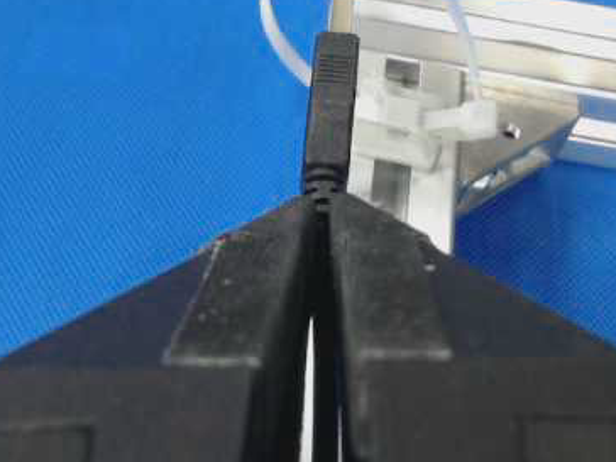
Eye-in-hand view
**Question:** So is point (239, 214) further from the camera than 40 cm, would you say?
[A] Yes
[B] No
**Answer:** [B]

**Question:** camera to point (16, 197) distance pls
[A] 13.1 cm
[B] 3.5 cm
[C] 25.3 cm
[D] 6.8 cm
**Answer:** [C]

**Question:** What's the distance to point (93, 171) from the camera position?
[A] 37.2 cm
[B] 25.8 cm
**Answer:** [B]

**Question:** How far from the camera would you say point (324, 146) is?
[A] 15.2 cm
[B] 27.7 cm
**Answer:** [A]

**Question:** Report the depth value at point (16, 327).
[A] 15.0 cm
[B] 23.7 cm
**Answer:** [B]

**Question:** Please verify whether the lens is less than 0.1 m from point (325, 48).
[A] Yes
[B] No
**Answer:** [B]

